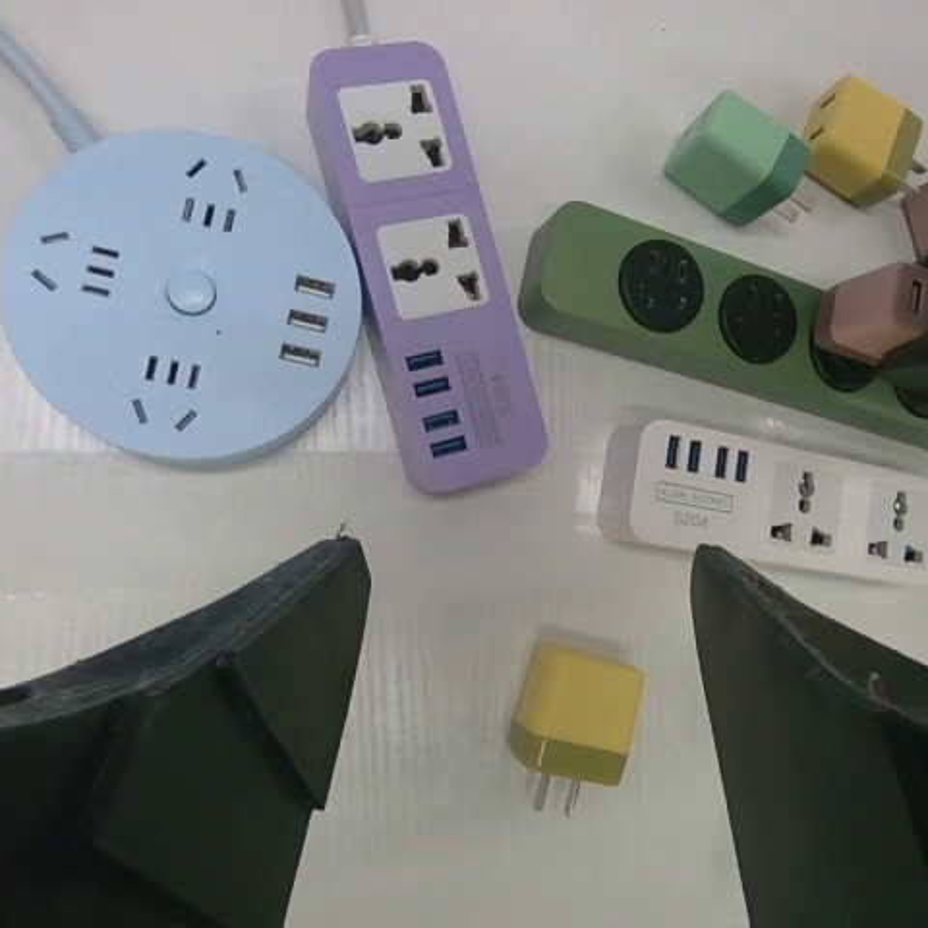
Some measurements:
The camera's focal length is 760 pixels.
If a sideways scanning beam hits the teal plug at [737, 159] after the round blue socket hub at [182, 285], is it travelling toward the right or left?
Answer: Right.
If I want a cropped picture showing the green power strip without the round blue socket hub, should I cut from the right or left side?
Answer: Left.
